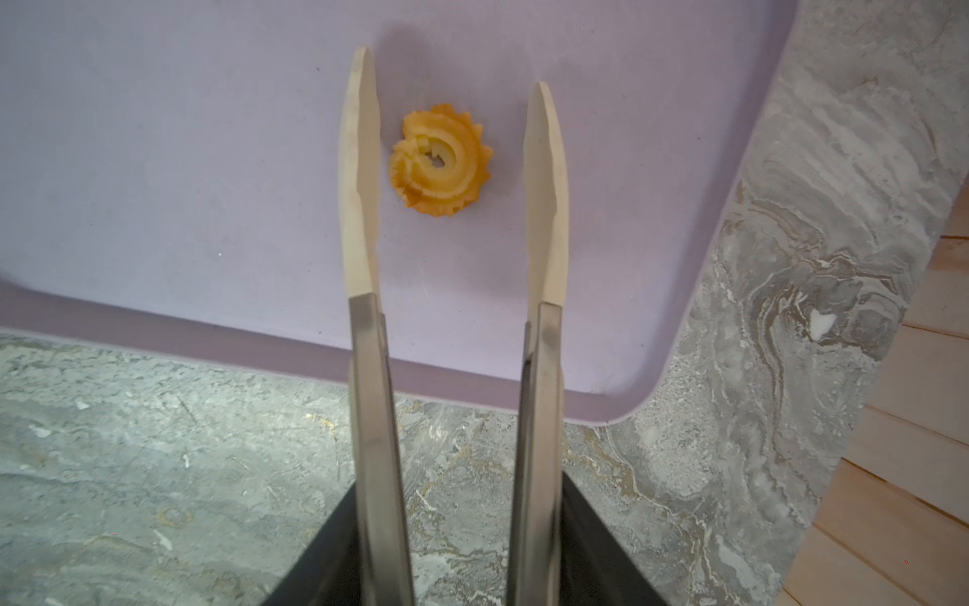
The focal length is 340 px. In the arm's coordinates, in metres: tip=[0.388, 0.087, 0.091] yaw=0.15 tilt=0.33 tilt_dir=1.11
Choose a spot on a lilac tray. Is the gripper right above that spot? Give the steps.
Lilac tray: pixel (169, 116)
Spot straight below the gripper: (449, 387)
Gap right in the image: about -0.102 m
Gap up in the image: about 0.104 m
Image right, in the arm's axes = (cos(yaw), sin(yaw)) = (cos(0.15), sin(0.15)) = (0.989, 0.149)
Image up, in the arm's axes = (-sin(yaw), cos(yaw)) = (-0.149, 0.989)
Move = gap right * image right + gap up * image up = -0.102 * (0.989, 0.149) + 0.104 * (-0.149, 0.989) = (-0.116, 0.088) m
New position = tip + move = (0.388, 0.087) + (-0.116, 0.088) = (0.272, 0.175) m
Length of the move = sqrt((-0.116)^2 + 0.088^2) = 0.146 m
Lined up (within 0.02 m)? 0.146 >= 0.02, so no
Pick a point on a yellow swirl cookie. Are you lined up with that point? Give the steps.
Yellow swirl cookie: pixel (442, 133)
Spot straight below the gripper: (449, 387)
Gap right in the image: about -0.003 m
Gap up in the image: about 0.102 m
Image right, in the arm's axes = (cos(yaw), sin(yaw)) = (cos(0.15), sin(0.15)) = (0.989, 0.149)
Image up, in the arm's axes = (-sin(yaw), cos(yaw)) = (-0.149, 0.989)
Move = gap right * image right + gap up * image up = -0.003 * (0.989, 0.149) + 0.102 * (-0.149, 0.989) = (-0.018, 0.100) m
New position = tip + move = (0.388, 0.087) + (-0.018, 0.100) = (0.370, 0.187) m
Length of the move = sqrt((-0.018)^2 + 0.100^2) = 0.102 m
Lined up (within 0.02 m)? 0.102 >= 0.02, so no
